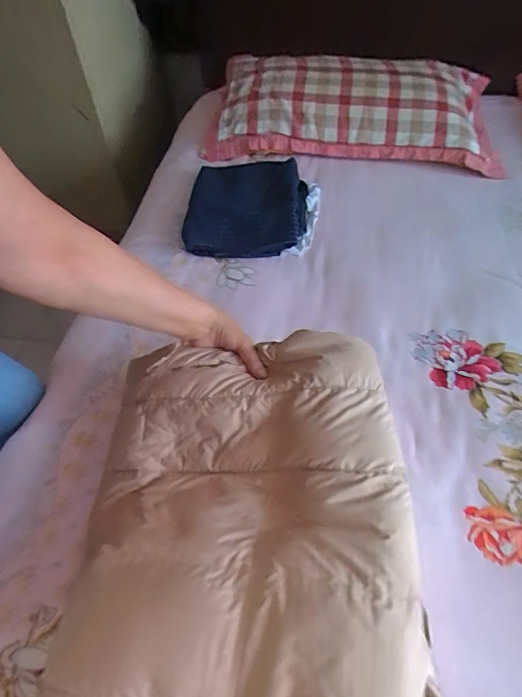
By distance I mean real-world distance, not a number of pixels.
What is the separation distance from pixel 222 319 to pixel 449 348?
1.316 feet

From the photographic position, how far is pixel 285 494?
476mm

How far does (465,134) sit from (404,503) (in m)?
0.942

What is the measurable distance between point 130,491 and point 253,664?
0.771 ft

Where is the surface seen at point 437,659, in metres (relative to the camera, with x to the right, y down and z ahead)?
(0.196, 0.345, 0.469)

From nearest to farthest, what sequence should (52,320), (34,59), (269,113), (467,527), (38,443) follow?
(467,527) → (38,443) → (269,113) → (34,59) → (52,320)

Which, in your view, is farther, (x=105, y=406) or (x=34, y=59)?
(x=34, y=59)

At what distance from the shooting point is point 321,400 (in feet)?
1.677

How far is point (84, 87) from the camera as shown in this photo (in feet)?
4.007

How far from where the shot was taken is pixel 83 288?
0.432 meters

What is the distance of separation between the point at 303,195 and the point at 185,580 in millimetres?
840

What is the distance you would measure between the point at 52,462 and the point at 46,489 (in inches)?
1.68

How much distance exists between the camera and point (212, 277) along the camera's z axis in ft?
2.768

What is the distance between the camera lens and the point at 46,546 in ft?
1.806

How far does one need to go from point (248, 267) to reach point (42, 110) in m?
0.922

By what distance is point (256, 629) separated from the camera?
15.44 inches

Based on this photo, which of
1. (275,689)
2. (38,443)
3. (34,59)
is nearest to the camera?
(275,689)

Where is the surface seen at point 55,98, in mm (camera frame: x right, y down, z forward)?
(-603, -733, 1239)

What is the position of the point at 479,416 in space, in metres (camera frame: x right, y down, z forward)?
(0.333, 0.103, 0.644)

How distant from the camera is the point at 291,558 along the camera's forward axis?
0.423m

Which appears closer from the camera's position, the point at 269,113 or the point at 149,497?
the point at 149,497

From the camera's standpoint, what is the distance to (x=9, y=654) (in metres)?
0.475
